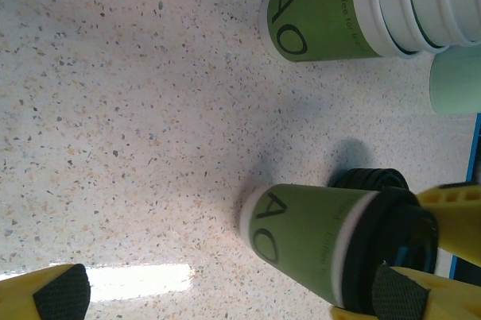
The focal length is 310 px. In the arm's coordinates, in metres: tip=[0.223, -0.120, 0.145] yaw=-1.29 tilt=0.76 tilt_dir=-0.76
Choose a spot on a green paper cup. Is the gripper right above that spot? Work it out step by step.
Green paper cup: pixel (302, 235)
Where the gripper would land: (99, 202)
Gap right in the image ≈ 0.097 m
Gap up in the image ≈ -0.020 m
Image right, in the arm's axes = (cos(yaw), sin(yaw)) = (cos(-1.29), sin(-1.29)) = (0.277, -0.961)
Image up, in the arm's axes = (-sin(yaw), cos(yaw)) = (0.961, 0.277)
Move = gap right * image right + gap up * image up = 0.097 * (0.277, -0.961) + (-0.020) * (0.961, 0.277) = (0.008, -0.099) m
Goal = tip + move = (0.223, -0.120) + (0.008, -0.099) = (0.231, -0.219) m
Distance to move = sqrt(0.008^2 + (-0.099)^2) = 0.099 m
Lined up (within 0.02 m)? 0.099 >= 0.02, so no
